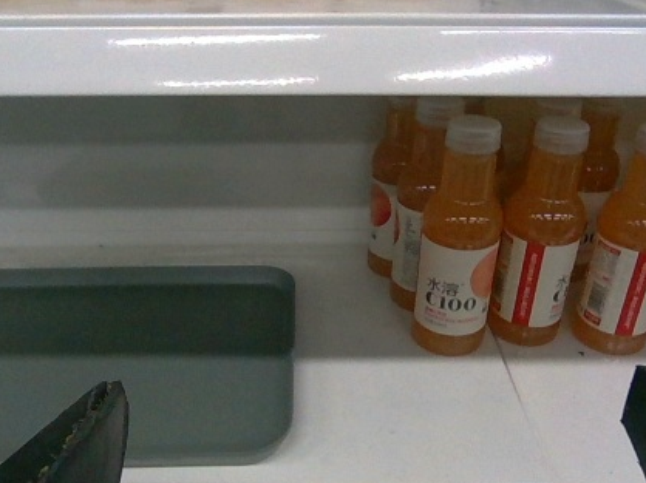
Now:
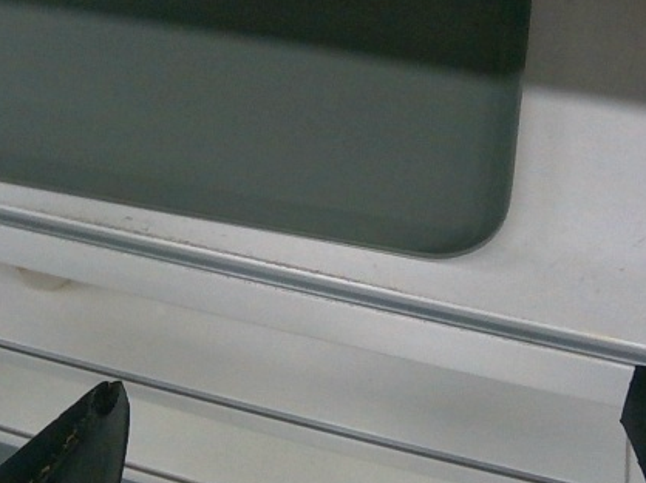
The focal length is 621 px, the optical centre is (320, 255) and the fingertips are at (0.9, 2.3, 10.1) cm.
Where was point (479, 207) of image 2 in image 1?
[278, 426]
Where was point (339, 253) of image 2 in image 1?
[193, 472]
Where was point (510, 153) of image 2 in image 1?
[292, 393]
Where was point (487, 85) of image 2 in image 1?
[275, 360]
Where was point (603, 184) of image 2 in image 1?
[353, 403]
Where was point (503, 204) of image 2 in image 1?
[289, 417]
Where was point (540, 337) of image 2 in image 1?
out of view
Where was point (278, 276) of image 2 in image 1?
out of view
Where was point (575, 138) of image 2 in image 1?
[334, 382]
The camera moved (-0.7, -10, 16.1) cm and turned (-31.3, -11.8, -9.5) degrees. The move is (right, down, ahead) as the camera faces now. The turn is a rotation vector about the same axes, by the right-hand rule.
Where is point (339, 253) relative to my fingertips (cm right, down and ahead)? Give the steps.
Match in image 1: (193, 472)
Lens distortion: small
With the camera's turn undone = (193, 472) rotated by (31.3, 11.8, 9.5) degrees = (323, 110)
Disparity in y = 110 - 253 = -143 px
Pixels from centre = 110 - 255 = -145 px
Depth = (focal length * move down - pixels from centre * move ahead) / disparity = (621 * (-10) - (-145) * 16.1) / (-143) = (-6210 - (-2334.5)) / (-143) = -3875.5 / (-143) = 27.1 cm
Right of the camera = (x - centre x) * depth / focal length = (339 - 320) * 27.1 / 621 = 0.8 cm
Down from the camera = (y - centre y) * depth / focal length = (253 - 255) * 27.1 / 621 = -0.1 cm
From the fingertips = (right, down, depth) - fingertips = (0.8, -0.1, 27.1) - (0.9, 2.3, 10.1) = (-0.1, -2.4, 17.0) cm
Is that point where the fingertips would close? no
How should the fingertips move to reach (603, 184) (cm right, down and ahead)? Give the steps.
Match in image 1: (353, 403)
Lens distortion: small
With the camera's turn undone = (353, 403) rotated by (31.3, 11.8, 9.5) degrees = (492, 69)
Disparity in y = 69 - 184 = -115 px
Pixels from centre = 69 - 255 = -186 px
Depth = (focal length * move down - pixels from centre * move ahead) / disparity = (621 * (-10) - (-186) * 16.1) / (-115) = (-6210 - (-2994.6)) / (-115) = -3215.4 / (-115) = 28.0 cm
Right of the camera = (x - centre x) * depth / focal length = (603 - 320) * 28.0 / 621 = 12.8 cm
Down from the camera = (y - centre y) * depth / focal length = (184 - 255) * 28.0 / 621 = -3.2 cm
From the fingertips = (right, down, depth) - fingertips = (12.8, -3.2, 28.0) - (0.9, 2.3, 10.1) = (11.9, -5.5, 17.9) cm
Is that point where the fingertips would close? no
